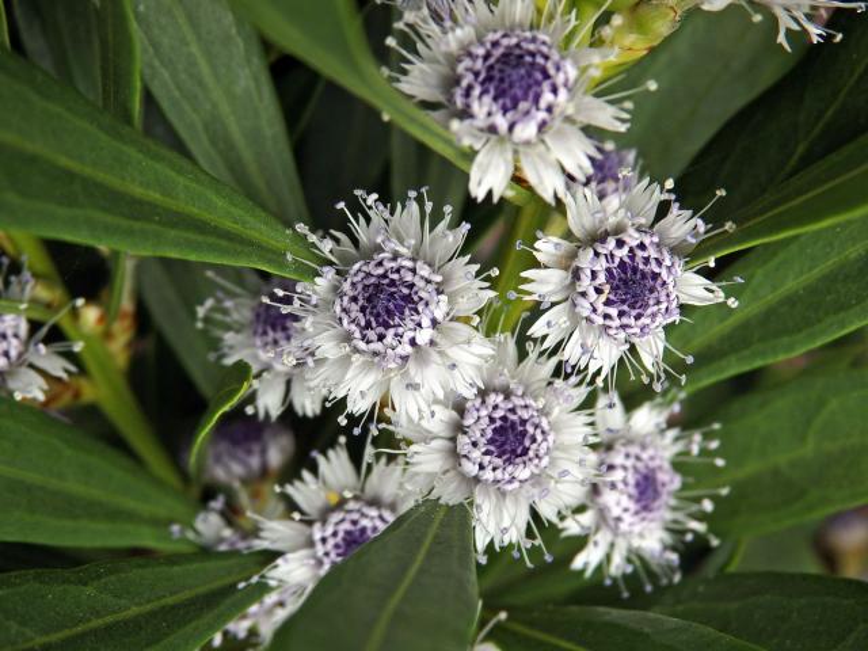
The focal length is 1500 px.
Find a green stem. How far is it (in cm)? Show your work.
Location: (102, 373)
Edge pixels: (18, 232), (178, 487)
Span in pixels = √((178 − 18)² + (487 − 232)²) = 301 px
Real span ≈ 3.1 cm
Distance = focal length × real span ÷ span in pixels = 1500 × 3.1 ÷ 301 = 15.4 cm
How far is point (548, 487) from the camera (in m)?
0.136
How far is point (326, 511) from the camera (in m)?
0.146
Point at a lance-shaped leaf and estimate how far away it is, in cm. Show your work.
Location: (217, 410)
Edge pixels: (190, 474), (244, 361)
Span in pixels = √((244 − 190)² + (474 − 361)²) = 125 px
Real span ≈ 1.0 cm
Distance = focal length × real span ÷ span in pixels = 1500 × 1.0 ÷ 125 = 12.0 cm
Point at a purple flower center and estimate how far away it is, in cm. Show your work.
Location: (513, 84)
Edge pixels: (452, 94), (575, 73)
Span in pixels = √((575 − 452)² + (94 − 73)²) = 125 px
Real span ≈ 1.0 cm
Distance = focal length × real span ÷ span in pixels = 1500 × 1.0 ÷ 125 = 12.0 cm
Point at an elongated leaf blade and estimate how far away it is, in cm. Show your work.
Location: (788, 125)
Edge pixels: (685, 204), (867, 49)
Span in pixels = √((867 − 685)² + (204 − 49)²) = 239 px
Real span ≈ 2.3 cm
Distance = focal length × real span ÷ span in pixels = 1500 × 2.3 ÷ 239 = 14.4 cm
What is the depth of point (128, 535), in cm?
14.5
